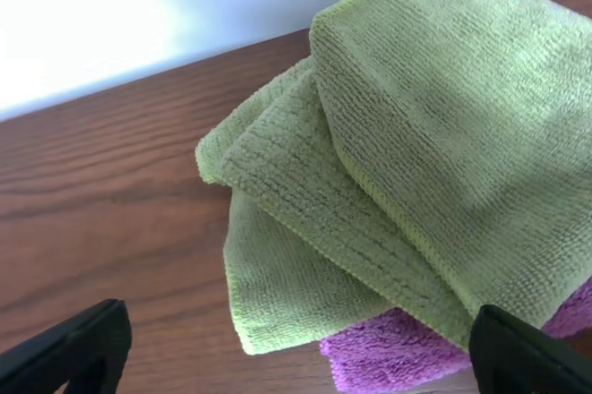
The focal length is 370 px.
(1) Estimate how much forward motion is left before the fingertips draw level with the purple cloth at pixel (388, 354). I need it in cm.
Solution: approximately 4.0 centimetres
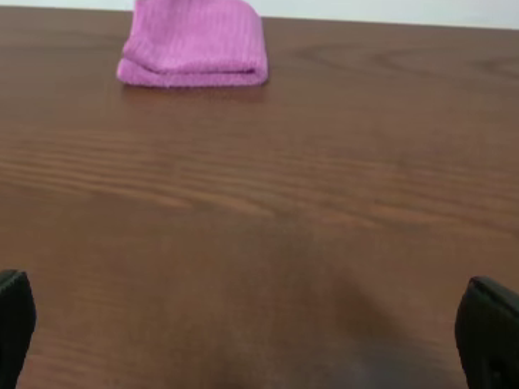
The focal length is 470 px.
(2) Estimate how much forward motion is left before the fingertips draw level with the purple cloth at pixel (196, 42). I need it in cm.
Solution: approximately 40.6 centimetres
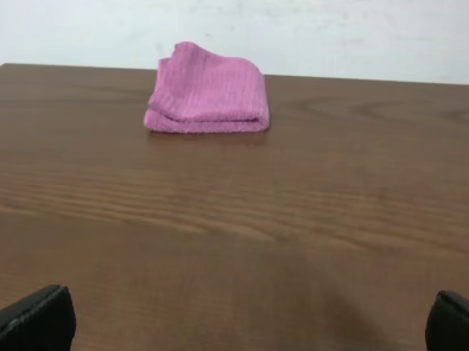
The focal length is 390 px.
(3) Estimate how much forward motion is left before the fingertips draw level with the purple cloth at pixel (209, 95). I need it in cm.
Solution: approximately 40.7 centimetres
